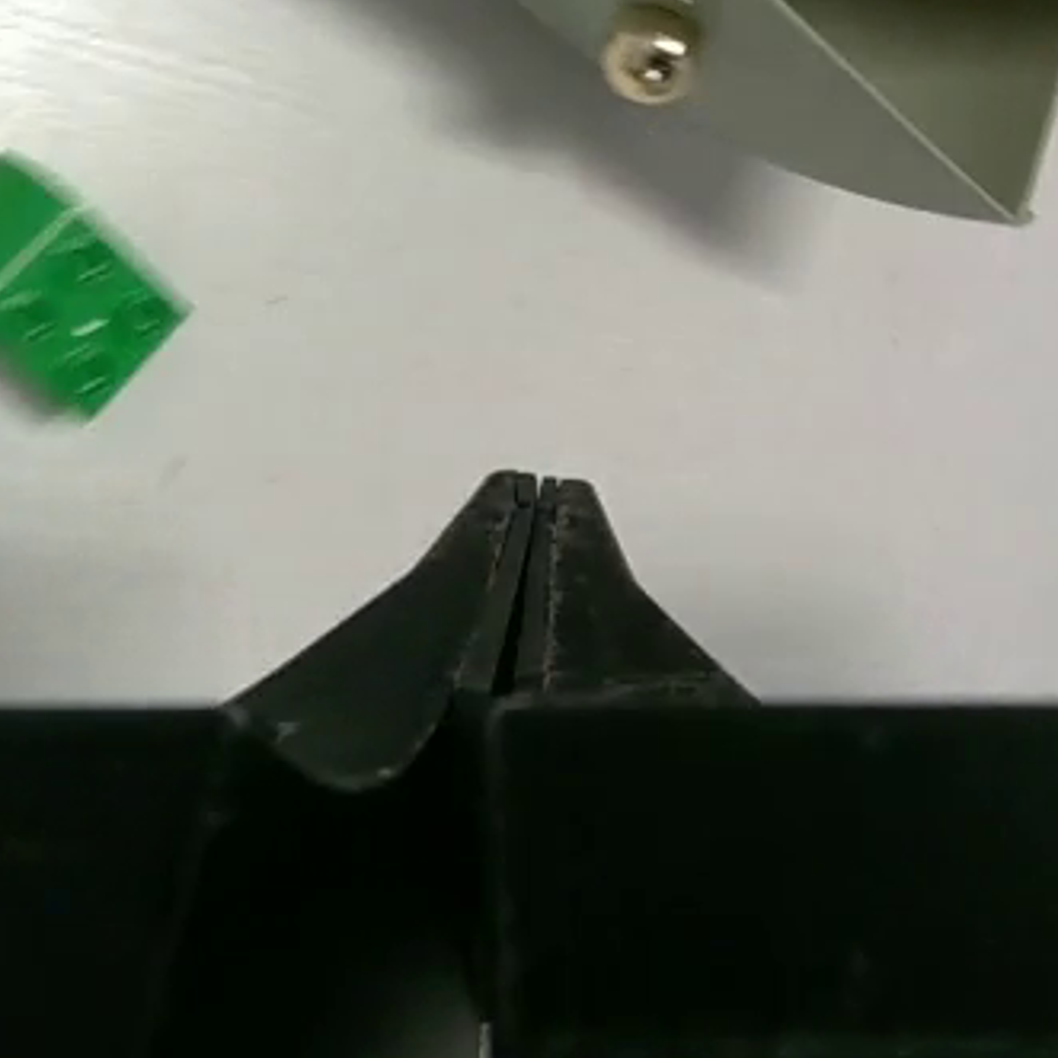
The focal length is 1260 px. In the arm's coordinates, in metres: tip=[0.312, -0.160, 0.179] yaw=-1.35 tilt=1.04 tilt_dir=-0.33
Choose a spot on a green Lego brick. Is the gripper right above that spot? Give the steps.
Green Lego brick: pixel (14, 257)
Going straight down, the gripper lands at: (95, 414)
Error right in the image ≈ -0.015 m
Error up in the image ≈ 0.032 m
Image right, in the arm's axes = (cos(yaw), sin(yaw)) = (cos(-1.35), sin(-1.35)) = (0.219, -0.976)
Image up, in the arm's axes = (-sin(yaw), cos(yaw)) = (0.976, 0.219)
Move = error right · image right + error up · image up = -0.015 · (0.219, -0.976) + 0.032 · (0.976, 0.219) = (0.028, 0.022) m
Target = tip + move = (0.312, -0.160) + (0.028, 0.022) = (0.340, -0.138) m
Distance to move = √(0.028² + 0.022²) = 0.036 m
Lined up (within 0.02 m)? 0.036 ≥ 0.02, so no
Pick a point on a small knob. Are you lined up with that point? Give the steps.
Small knob: pixel (653, 46)
Going straight down, the gripper lands at: (95, 414)
Error right in the image ≈ 0.109 m
Error up in the image ≈ 0.081 m
Image right, in the arm's axes = (cos(yaw), sin(yaw)) = (cos(-1.35), sin(-1.35)) = (0.219, -0.976)
Image up, in the arm's axes = (-sin(yaw), cos(yaw)) = (0.976, 0.219)
Move = error right · image right + error up · image up = 0.109 · (0.219, -0.976) + 0.081 · (0.976, 0.219) = (0.103, -0.089) m
Target = tip + move = (0.312, -0.160) + (0.103, -0.089) = (0.415, -0.249) m
Distance to move = √(0.103² + (-0.089)²) = 0.136 m
Lined up (within 0.02 m)? 0.136 ≥ 0.02, so no
